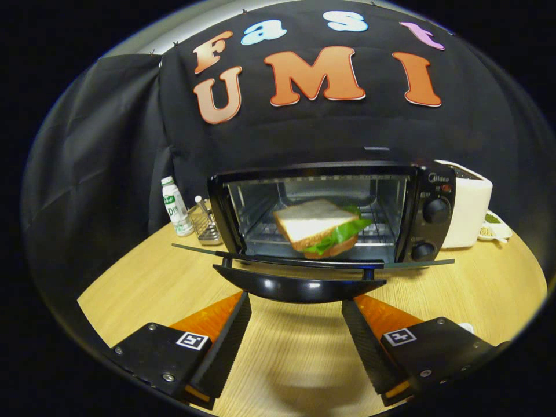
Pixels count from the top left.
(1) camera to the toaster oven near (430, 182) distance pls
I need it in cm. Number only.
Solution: 15.6
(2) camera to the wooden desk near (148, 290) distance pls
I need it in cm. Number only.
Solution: 29.0
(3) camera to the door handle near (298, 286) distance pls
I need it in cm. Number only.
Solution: 10.8
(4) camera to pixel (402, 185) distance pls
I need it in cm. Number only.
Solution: 19.5
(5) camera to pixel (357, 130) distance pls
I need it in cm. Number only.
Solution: 53.7
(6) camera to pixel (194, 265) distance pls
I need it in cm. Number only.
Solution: 34.3
